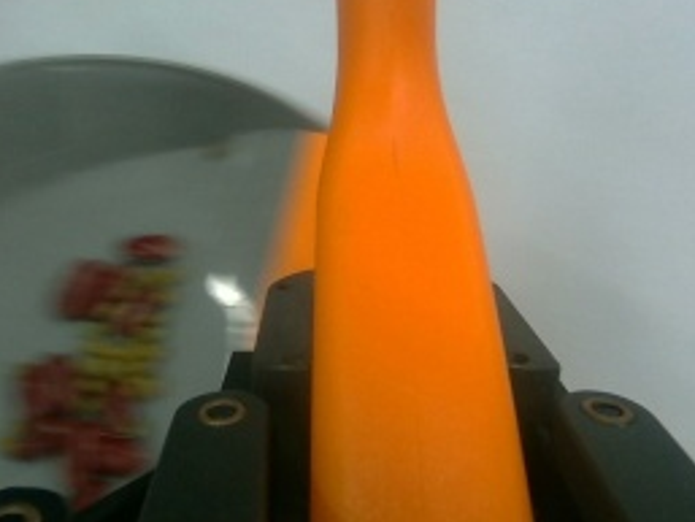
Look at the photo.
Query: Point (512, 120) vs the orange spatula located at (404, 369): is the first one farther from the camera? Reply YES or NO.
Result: YES
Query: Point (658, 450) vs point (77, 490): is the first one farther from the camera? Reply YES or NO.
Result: NO
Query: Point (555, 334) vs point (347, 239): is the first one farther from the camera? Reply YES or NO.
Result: YES
